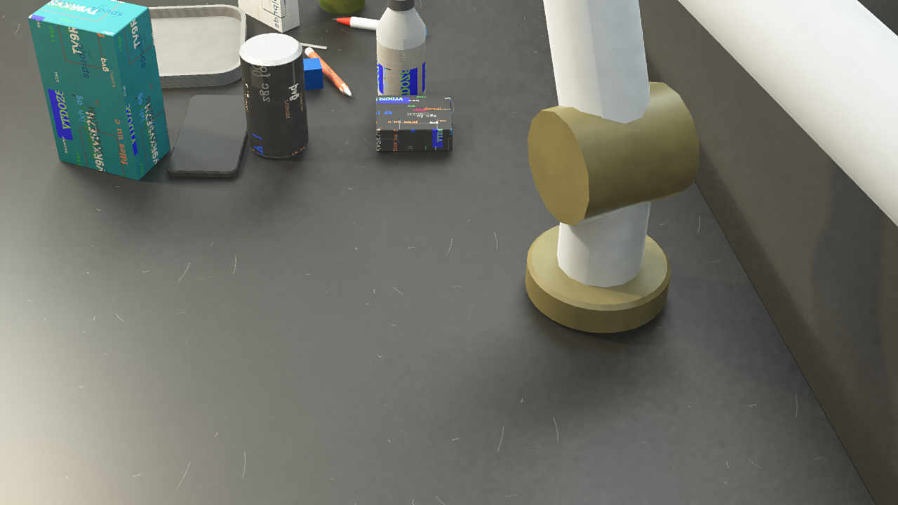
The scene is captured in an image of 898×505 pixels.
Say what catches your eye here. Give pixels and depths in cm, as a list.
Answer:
- pen (330, 73): 145.4 cm
- phone (210, 138): 134.1 cm

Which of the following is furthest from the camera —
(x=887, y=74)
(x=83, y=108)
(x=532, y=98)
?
(x=532, y=98)

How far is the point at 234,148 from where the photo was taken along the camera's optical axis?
1.327 metres

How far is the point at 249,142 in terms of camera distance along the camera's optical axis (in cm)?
133.3

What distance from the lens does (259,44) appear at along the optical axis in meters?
1.277

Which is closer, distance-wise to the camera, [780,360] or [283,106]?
[780,360]

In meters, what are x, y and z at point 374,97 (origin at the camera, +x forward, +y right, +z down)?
(1.429, -0.087, -0.182)

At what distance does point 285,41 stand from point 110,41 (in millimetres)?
186

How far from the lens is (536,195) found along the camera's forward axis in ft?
4.202

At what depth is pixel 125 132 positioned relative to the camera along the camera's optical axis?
125.5cm

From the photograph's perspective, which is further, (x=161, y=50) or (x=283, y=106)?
(x=161, y=50)

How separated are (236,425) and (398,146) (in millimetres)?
431

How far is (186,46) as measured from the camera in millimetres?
1511

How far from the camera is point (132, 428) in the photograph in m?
1.013

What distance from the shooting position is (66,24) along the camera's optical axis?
1199mm

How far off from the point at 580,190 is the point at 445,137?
342mm

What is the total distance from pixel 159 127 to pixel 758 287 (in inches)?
26.49

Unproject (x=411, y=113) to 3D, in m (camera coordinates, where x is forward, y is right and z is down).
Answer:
(1.350, -0.042, -0.154)
